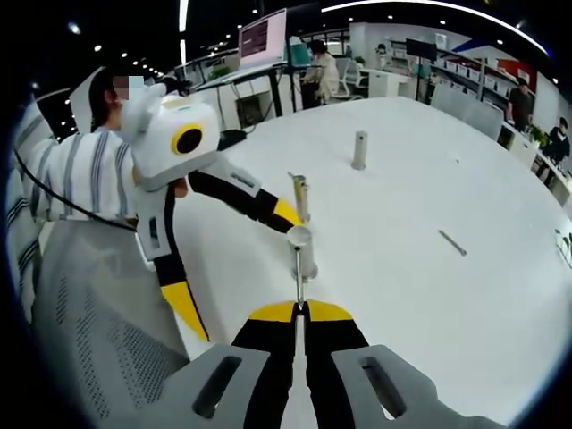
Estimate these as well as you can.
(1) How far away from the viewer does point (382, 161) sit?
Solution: approximately 31.5 centimetres
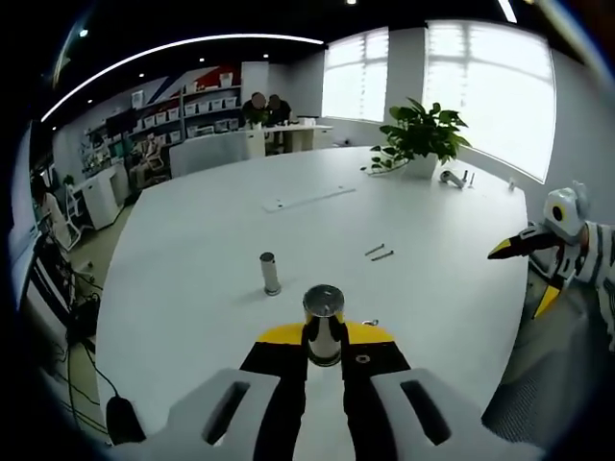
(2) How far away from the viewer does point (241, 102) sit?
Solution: approximately 388.8 centimetres
